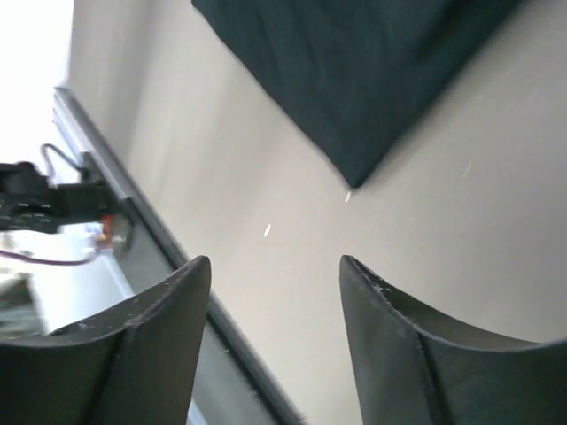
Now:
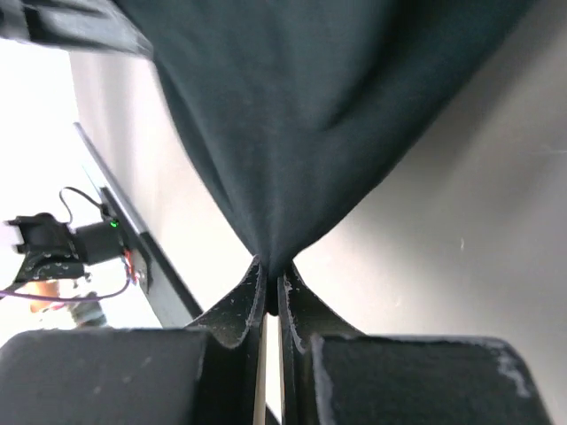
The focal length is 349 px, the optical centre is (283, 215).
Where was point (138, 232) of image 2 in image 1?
[124, 197]
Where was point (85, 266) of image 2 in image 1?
[62, 224]
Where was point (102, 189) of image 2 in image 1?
[84, 154]
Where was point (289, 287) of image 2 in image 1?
on the gripper
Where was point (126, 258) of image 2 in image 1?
[101, 223]
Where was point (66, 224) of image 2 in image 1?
[47, 178]
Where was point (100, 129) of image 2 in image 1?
[98, 92]
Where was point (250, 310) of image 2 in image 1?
on the gripper
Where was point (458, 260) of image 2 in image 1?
[467, 180]
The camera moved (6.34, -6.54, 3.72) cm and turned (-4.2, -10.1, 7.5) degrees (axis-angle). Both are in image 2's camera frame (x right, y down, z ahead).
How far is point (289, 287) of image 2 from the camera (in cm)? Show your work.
In image 1: it moves with the camera, so can't triangulate
Depth ~ 10.3 cm
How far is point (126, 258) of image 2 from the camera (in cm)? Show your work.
In image 1: (101, 223)
Lens distortion: small
Without the rotation = (101, 223) rotated by (4.2, 10.1, -7.5) degrees = (174, 216)
Shift in x = 174 - 126 = 48 px
Pixels from centre = 174 - 283 = -109 px
Depth = (focal length * move right - pixels from centre * move ahead) / shift = (349 * 6.34 - (-109) * 3.72) / 48 = (2212.66 - (-405.48)) / 48 = 2618.14 / 48 = 54.5 cm
